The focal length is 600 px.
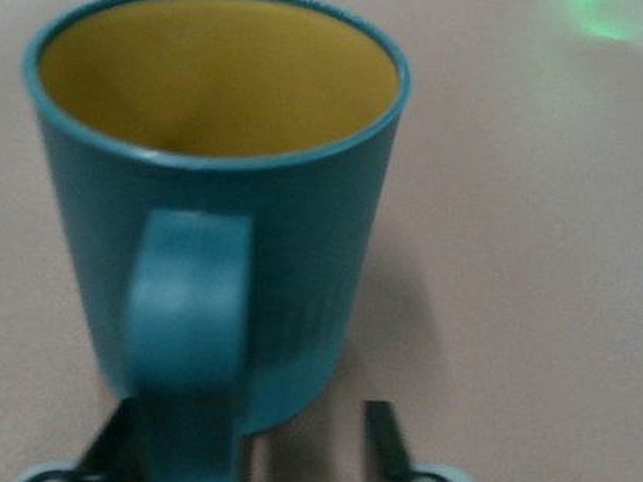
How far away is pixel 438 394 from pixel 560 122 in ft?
0.646

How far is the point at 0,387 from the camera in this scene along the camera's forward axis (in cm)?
16.7

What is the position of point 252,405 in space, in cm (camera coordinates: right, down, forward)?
(-1.7, 4.0, 14.6)

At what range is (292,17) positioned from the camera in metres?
0.150

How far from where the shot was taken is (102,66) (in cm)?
14.0

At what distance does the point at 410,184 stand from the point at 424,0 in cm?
23.4

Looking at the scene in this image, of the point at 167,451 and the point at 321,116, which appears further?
the point at 321,116

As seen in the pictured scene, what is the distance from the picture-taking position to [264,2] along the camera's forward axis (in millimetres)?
150

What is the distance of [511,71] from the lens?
0.361m

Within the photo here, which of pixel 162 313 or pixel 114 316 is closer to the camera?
pixel 162 313

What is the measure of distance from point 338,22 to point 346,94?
0.018m

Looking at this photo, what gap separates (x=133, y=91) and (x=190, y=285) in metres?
0.078

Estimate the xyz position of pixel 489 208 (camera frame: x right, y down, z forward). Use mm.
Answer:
(71, -14, 257)

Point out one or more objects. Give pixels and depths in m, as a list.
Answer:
- small teal side handle [190,362]: 0.095 m

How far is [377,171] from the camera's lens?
4.84 inches

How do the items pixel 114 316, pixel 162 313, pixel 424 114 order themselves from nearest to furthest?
pixel 162 313, pixel 114 316, pixel 424 114

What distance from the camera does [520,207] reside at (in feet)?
0.856

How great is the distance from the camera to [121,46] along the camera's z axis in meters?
0.143
